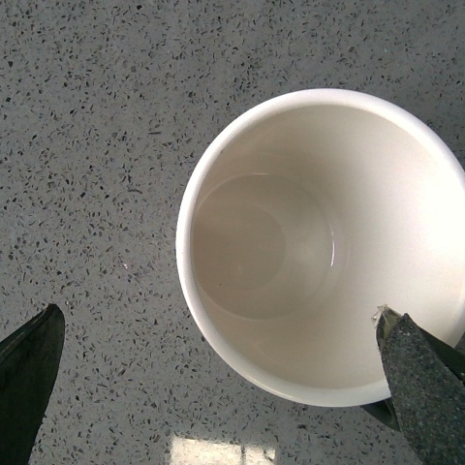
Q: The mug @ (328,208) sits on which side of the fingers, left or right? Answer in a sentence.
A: The lateral correction needed for the mug @ (328,208) is to the right.
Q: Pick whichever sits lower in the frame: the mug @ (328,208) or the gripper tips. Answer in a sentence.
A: In the frame, the gripper tips appear lower than the mug @ (328,208).
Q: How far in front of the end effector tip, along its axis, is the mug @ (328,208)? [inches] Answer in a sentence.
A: To be level with the mug @ (328,208), the gripper must still advance 3.8 in.
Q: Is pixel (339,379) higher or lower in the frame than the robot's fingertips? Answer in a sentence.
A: In the frame, pixel (339,379) appears lower than the robot's fingertips.
